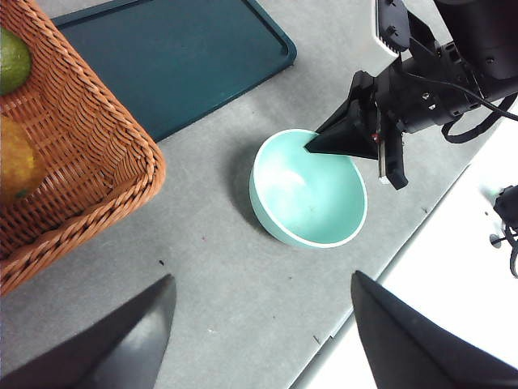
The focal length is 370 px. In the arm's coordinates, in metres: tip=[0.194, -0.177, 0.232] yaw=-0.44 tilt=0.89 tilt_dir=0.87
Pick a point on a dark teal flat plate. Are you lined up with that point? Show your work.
Dark teal flat plate: at (179, 56)
Spot straight below the gripper: (190, 350)
Gap right in the image ≈ -0.041 m
Gap up in the image ≈ 0.298 m
Image right, in the arm's axes = (cos(yaw), sin(yaw)) = (cos(-0.44), sin(-0.44)) = (0.905, -0.426)
Image up, in the arm's axes = (-sin(yaw), cos(yaw)) = (0.426, 0.905)
Move = gap right * image right + gap up * image up = -0.041 * (0.905, -0.426) + 0.298 * (0.426, 0.905) = (0.090, 0.287) m
Target = tip + move = (0.194, -0.177) + (0.090, 0.287) = (0.284, 0.110) m
Distance to move = sqrt(0.090^2 + 0.287^2) = 0.301 m
Lined up (within 0.02 m)? 0.301 >= 0.02, so no
